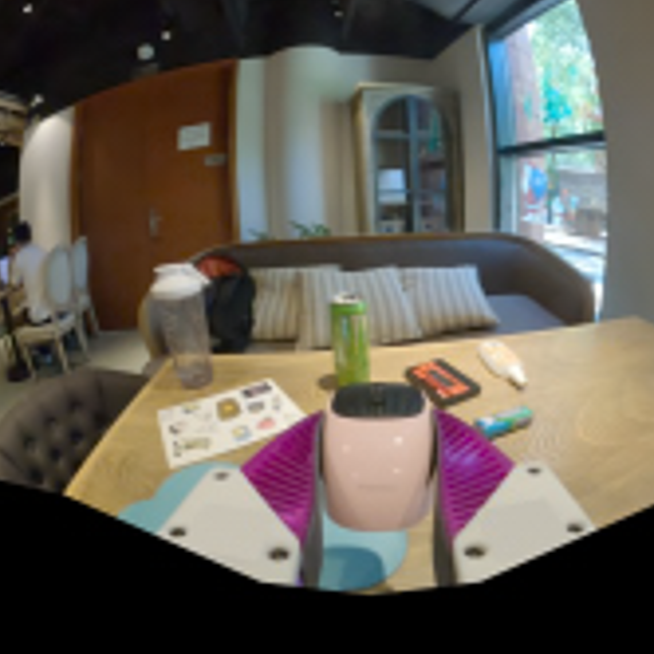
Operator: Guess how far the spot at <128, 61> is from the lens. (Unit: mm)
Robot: Approximately 2168 millimetres
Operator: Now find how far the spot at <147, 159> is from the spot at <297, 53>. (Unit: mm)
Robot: Approximately 1692 millimetres
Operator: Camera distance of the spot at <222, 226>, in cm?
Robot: Approximately 294.8 centimetres
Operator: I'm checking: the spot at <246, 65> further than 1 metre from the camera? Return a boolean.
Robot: True
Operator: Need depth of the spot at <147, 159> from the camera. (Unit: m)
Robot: Approximately 2.646 metres
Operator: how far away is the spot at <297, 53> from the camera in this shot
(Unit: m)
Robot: Approximately 2.316 metres
